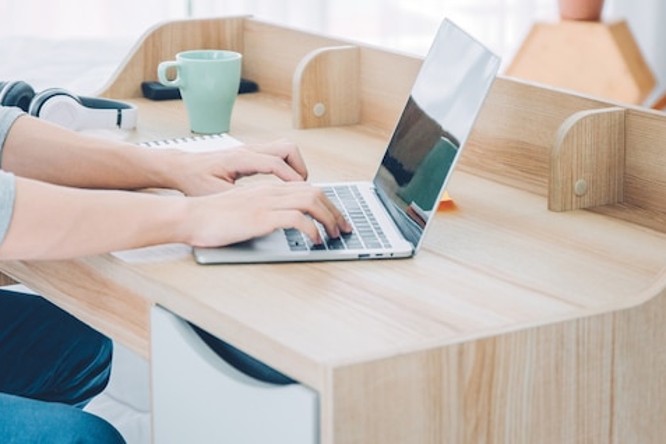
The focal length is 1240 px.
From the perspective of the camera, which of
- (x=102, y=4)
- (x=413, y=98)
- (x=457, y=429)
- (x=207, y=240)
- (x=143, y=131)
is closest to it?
(x=457, y=429)

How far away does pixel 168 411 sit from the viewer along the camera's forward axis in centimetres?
112

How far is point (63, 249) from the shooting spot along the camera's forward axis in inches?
44.2

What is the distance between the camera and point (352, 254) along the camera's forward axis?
118cm

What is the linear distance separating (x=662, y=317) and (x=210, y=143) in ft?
2.54

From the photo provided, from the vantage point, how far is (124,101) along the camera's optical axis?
6.56 feet

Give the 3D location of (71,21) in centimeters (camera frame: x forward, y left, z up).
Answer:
(368, 77, 59)

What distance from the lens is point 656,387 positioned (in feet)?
3.51

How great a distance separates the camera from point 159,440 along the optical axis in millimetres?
1147

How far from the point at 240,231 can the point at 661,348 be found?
39cm

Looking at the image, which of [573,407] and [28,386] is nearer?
[573,407]

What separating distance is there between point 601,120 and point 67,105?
0.77 meters

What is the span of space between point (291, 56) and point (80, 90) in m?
0.39

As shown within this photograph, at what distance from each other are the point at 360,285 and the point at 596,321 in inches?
8.4

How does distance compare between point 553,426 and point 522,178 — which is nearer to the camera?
point 553,426

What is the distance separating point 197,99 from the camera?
172 centimetres

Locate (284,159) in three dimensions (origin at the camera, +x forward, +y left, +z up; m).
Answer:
(1.45, 0.06, 0.07)

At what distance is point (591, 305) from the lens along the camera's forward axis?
41.7 inches

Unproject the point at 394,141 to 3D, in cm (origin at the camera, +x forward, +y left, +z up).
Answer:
(141, -7, 9)

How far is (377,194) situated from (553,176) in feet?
0.65

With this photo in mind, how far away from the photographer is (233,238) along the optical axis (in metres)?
1.16

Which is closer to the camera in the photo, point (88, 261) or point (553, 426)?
point (553, 426)

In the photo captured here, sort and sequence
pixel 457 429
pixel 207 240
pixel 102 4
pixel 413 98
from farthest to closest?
pixel 102 4
pixel 413 98
pixel 207 240
pixel 457 429
